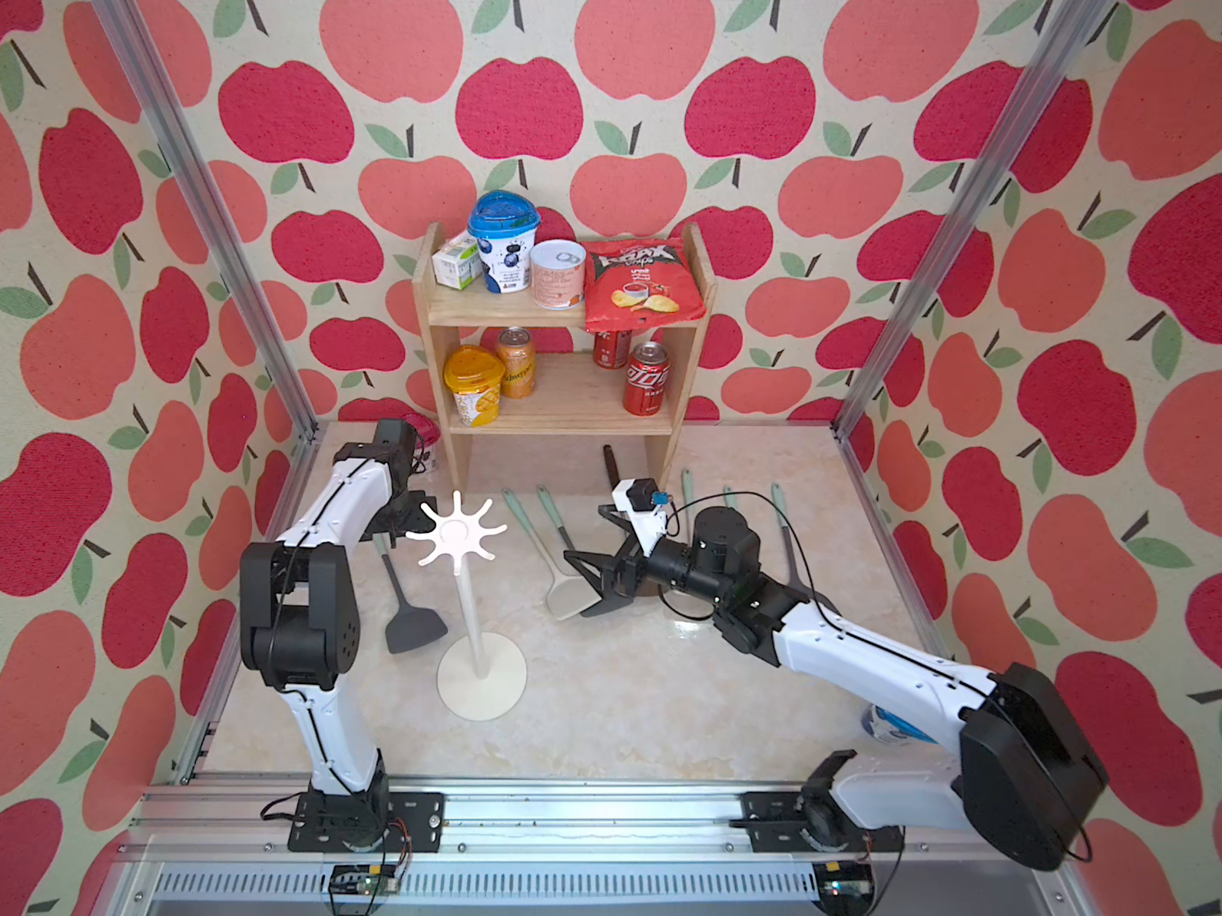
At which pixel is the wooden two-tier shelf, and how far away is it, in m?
(573, 395), 0.988 m
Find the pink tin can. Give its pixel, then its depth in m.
(556, 266), 0.745 m
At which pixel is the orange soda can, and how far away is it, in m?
(515, 344), 0.903 m
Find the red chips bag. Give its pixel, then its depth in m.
(628, 286), 0.760 m
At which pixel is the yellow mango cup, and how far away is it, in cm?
(474, 373), 86.6 cm
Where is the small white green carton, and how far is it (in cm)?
(458, 264), 78.4 cm
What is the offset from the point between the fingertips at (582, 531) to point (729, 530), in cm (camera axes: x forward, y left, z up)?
-15.3, -14.9, 1.6
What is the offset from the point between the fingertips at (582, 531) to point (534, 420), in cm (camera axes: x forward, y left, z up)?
18.5, 6.9, 17.0
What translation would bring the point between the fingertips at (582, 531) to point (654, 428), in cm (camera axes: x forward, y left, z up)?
17.1, -13.0, 15.4
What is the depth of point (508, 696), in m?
0.862
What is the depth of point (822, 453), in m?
1.180
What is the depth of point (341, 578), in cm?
51.9
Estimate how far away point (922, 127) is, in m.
0.831
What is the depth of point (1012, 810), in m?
0.422
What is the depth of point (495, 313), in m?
0.775
